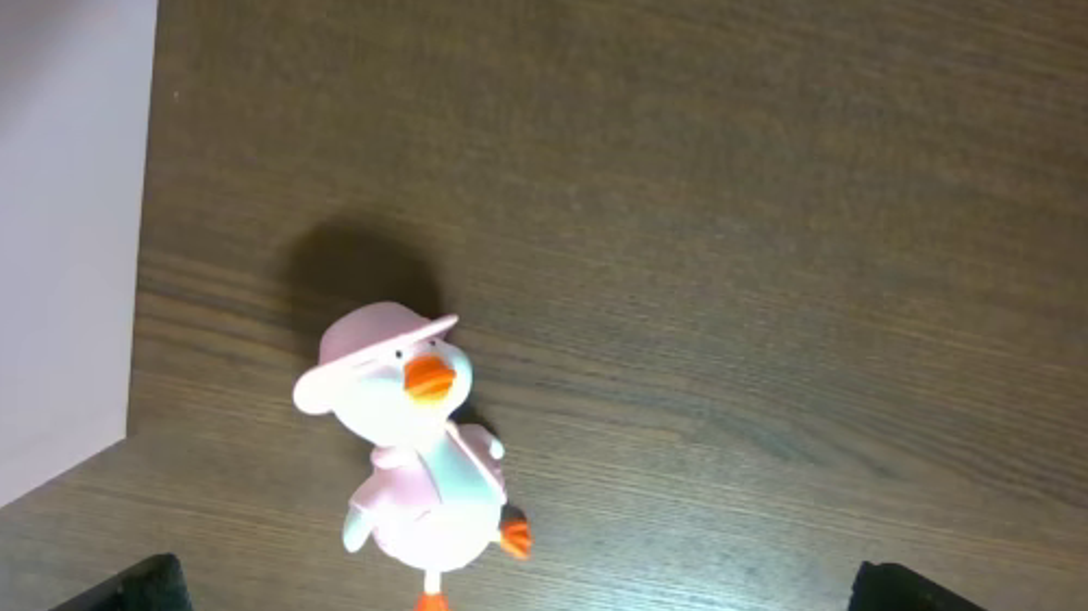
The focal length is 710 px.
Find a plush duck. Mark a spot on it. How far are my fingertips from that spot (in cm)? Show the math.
Where the fingertips would meet: at (527, 595), depth ≈ 9.5 cm
Plush duck: at (388, 381), depth ≈ 24.9 cm
Ahead = object depth - fingertip depth = 24.9 - 9.5 = 15.4 cm
Right of the fingertips ≈ -4.9 cm
Down from the fingertips ≈ -1.9 cm
Distance = sqrt(ahead^2 + right^2 + down^2) = sqrt(15.4^2 + (-4.9)^2 + (-1.9)^2) = 16.3 cm
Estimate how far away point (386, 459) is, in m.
0.26
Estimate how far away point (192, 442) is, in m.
0.30
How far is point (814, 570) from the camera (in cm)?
32.6
